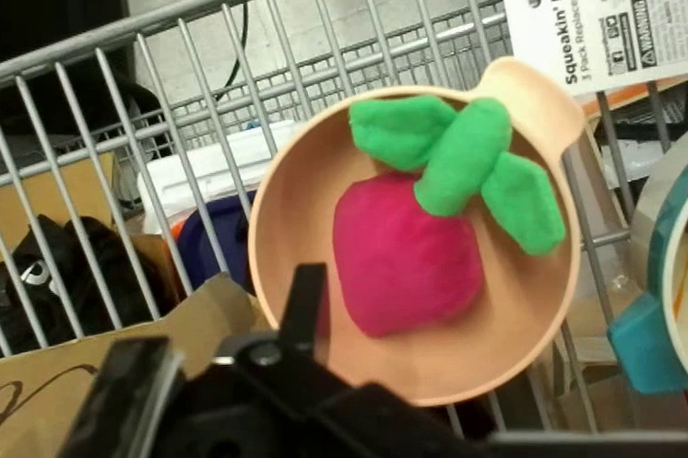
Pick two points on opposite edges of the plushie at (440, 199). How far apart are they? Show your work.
Physical span ≈ 8.1 cm
Edge pixels: (419, 96), (464, 310)
Span in the image = √((464 - 419)² + (310 - 96)²) = 219 px
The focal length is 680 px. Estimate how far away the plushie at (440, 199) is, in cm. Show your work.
Depth = focal length × physical span / span in the image = 680 × 8.1 / 219 = 25.2 cm
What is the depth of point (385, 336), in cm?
27.9
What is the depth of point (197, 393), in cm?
11.2
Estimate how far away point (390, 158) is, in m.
0.235
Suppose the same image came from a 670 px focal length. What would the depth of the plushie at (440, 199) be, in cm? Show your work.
Depth = focal length × physical span / span in the image = 670 × 8.1 / 219 = 24.8 cm
